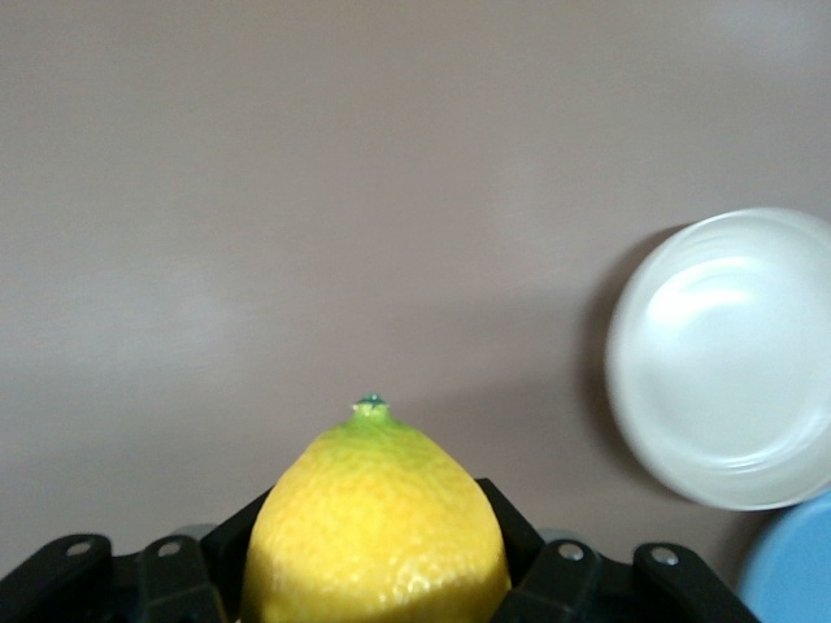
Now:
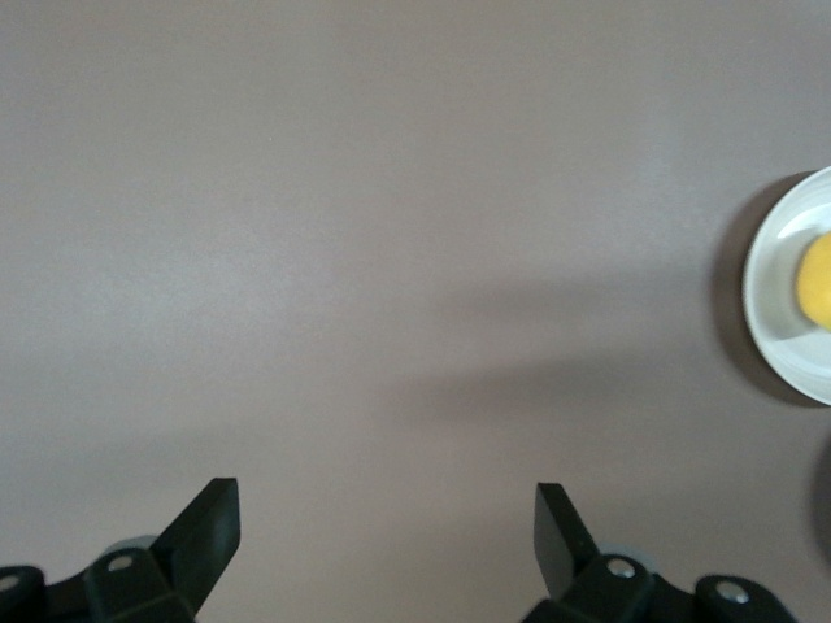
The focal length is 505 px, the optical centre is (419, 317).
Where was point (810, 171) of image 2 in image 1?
[692, 224]
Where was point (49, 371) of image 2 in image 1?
out of view
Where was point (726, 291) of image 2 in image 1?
[598, 364]
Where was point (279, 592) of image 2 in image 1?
out of view
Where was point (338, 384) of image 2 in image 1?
[108, 480]
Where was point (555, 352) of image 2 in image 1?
hidden
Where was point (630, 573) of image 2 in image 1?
on the gripper
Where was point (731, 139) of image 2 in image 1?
[600, 184]
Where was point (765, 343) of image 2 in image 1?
[641, 429]
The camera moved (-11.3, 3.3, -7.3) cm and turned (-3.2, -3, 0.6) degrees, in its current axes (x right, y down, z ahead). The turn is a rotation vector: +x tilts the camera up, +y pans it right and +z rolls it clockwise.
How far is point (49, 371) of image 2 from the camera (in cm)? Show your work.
Match in image 1: out of view, so can't triangulate
Depth by eye: about 39.0 cm
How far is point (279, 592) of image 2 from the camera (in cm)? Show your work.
Match in image 1: out of view, so can't triangulate
Depth by eye: about 41.0 cm
